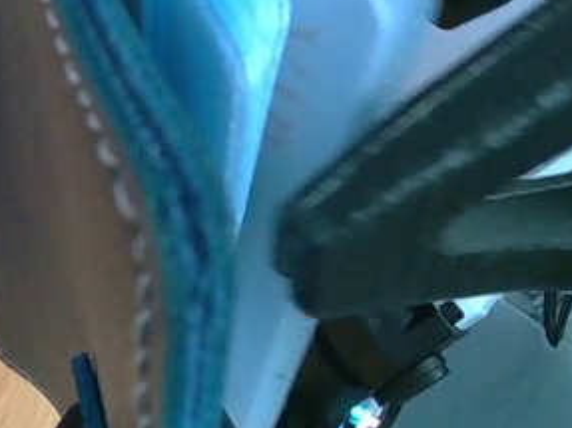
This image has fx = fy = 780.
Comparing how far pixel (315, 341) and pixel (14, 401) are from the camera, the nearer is pixel (14, 401).
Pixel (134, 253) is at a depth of 2.6 inches.
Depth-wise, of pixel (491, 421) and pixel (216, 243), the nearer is pixel (216, 243).
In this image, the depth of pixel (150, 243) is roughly 2.5 inches.
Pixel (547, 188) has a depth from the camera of 4.0 inches.
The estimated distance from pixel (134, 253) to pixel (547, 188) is 2.3 inches.
